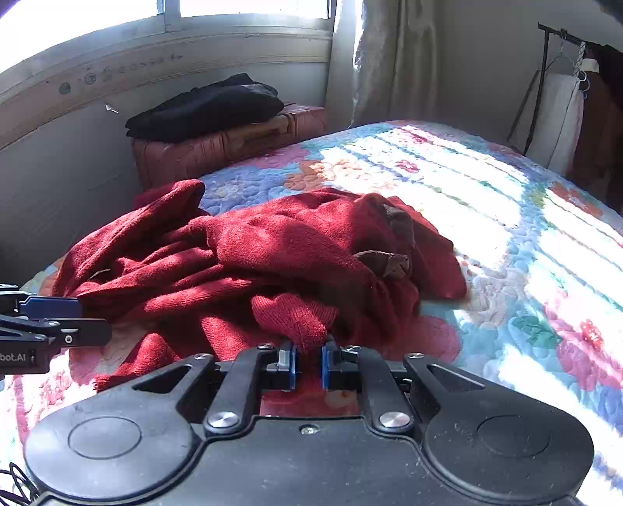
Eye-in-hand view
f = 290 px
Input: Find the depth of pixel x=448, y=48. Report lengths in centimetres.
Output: 79.7cm
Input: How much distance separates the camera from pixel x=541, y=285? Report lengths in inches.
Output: 10.5in
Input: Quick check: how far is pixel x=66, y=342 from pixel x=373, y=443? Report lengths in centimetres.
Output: 18.1cm
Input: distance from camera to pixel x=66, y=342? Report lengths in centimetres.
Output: 13.0cm
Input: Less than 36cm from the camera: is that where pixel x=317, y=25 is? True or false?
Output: false
